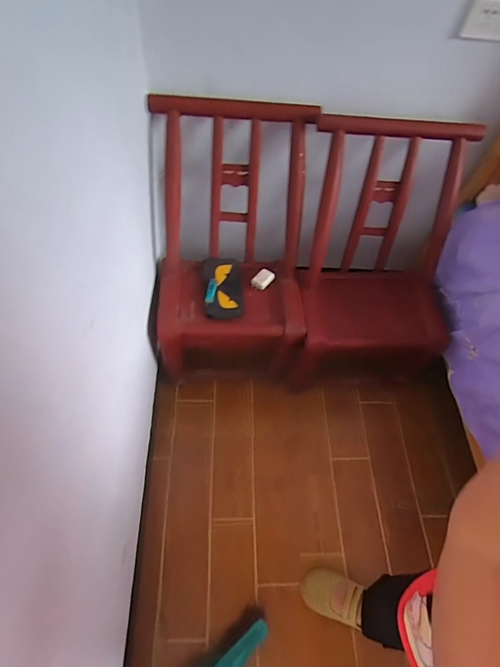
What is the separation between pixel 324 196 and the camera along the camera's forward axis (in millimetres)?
1064

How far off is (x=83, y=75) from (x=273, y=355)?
798mm

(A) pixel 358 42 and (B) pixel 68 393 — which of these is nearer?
(A) pixel 358 42

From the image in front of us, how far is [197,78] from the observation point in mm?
937

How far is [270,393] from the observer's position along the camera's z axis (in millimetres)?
1204

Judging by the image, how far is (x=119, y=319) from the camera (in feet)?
3.534

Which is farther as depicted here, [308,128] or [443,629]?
[308,128]

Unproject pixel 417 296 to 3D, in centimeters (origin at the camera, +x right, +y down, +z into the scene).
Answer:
(48.6, -10.6, 109.0)

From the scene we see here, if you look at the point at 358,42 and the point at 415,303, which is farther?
the point at 415,303

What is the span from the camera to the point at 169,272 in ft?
3.507

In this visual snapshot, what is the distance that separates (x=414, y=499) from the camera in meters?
1.099

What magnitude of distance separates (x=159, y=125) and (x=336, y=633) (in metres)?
1.328

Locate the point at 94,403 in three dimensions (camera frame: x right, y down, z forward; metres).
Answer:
(-0.432, 0.194, 1.043)

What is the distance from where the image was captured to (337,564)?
1.001 metres

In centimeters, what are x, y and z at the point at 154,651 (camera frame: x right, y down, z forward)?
(-22.1, 73.5, 86.9)

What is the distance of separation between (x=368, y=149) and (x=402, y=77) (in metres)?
0.169

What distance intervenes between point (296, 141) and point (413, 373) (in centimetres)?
74.4

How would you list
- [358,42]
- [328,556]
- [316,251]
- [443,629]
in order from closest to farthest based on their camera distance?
1. [443,629]
2. [358,42]
3. [328,556]
4. [316,251]

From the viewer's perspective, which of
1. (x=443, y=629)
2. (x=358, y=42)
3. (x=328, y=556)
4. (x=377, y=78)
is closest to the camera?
(x=443, y=629)

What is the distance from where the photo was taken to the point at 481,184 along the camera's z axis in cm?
107.5

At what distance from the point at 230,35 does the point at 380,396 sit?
105.3cm

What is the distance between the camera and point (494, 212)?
976 mm

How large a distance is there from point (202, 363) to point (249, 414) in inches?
8.43
